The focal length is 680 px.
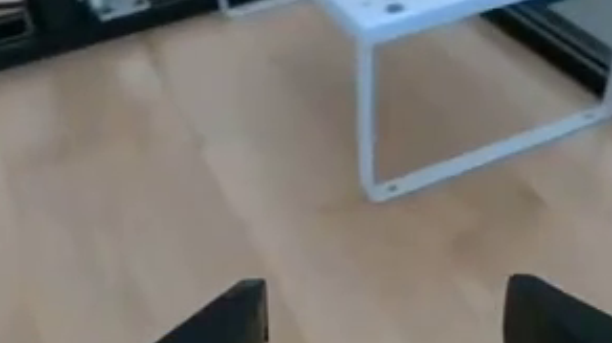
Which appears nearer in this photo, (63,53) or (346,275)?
(346,275)

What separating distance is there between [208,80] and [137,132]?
0.285ft

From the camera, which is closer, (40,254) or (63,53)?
(40,254)

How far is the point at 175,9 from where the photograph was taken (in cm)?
67.9

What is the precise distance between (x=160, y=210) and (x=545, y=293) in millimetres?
402

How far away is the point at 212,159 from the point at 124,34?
0.226 metres

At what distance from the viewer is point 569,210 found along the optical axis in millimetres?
446

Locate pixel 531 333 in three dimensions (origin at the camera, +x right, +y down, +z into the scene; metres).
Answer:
(0.031, 0.022, 0.093)

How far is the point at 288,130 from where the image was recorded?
0.535 m

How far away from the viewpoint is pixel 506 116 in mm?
528

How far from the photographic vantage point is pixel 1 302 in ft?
1.388

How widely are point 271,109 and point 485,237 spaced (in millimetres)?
211

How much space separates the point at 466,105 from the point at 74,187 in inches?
12.08

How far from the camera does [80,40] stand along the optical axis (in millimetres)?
654

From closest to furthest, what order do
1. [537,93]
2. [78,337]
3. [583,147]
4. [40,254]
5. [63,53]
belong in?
1. [78,337]
2. [40,254]
3. [583,147]
4. [537,93]
5. [63,53]

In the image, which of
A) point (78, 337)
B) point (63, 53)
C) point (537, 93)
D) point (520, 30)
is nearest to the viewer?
point (78, 337)

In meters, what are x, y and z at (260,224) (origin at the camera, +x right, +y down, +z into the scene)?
(-0.030, 0.036, 0.457)

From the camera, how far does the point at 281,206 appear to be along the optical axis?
0.470 metres

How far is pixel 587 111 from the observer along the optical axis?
20.33 inches

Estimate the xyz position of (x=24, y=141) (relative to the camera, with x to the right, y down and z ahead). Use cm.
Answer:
(-22.7, -2.4, 55.1)

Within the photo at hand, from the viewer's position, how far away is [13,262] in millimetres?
447

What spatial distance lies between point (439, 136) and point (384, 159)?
49mm
